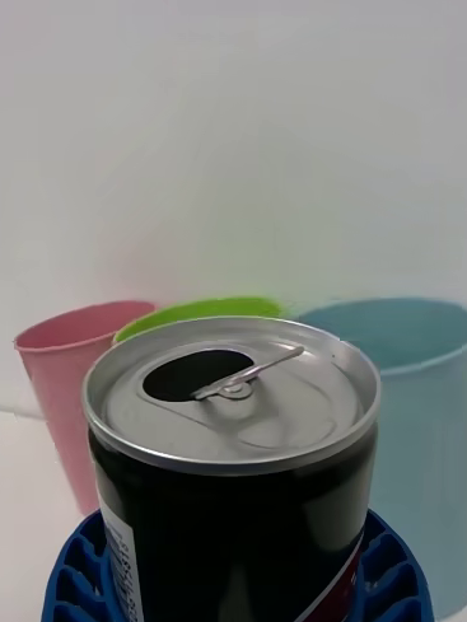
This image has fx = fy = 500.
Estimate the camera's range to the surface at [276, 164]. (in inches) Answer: 18.8 inches or so.
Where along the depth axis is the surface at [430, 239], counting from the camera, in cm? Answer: It's 42.4 centimeters away.
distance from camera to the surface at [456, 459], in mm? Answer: The surface at [456, 459] sits about 336 millimeters away.
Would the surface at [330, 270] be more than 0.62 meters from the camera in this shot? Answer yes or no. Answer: No
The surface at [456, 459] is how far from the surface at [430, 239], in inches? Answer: Just about 7.3 inches.
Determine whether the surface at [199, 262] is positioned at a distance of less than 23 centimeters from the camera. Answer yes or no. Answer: No
